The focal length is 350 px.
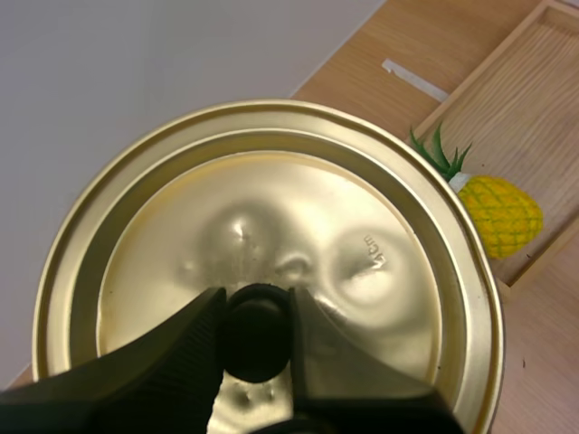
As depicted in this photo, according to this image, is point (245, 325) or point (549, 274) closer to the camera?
point (245, 325)

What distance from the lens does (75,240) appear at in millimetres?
136

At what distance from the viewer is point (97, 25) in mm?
231

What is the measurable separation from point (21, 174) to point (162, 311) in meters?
0.20

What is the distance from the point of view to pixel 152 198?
14.5 cm

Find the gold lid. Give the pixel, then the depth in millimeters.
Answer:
[262, 270], 143 millimeters

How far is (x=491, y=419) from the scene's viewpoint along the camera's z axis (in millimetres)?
118

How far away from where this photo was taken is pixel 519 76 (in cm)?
34.8

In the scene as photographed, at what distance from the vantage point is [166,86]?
0.30m

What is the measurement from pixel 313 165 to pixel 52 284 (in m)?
0.11

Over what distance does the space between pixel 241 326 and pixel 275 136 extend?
7.4cm

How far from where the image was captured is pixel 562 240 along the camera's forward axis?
11.17 inches

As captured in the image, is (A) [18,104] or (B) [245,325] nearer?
(B) [245,325]

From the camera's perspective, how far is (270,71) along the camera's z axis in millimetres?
372

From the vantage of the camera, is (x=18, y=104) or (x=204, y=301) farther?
(x=18, y=104)

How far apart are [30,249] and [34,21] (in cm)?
19.2

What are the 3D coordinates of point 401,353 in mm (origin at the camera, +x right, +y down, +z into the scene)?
(41, 54, 135)

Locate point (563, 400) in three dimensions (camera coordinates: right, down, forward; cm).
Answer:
(21.0, 14.8, 27.3)
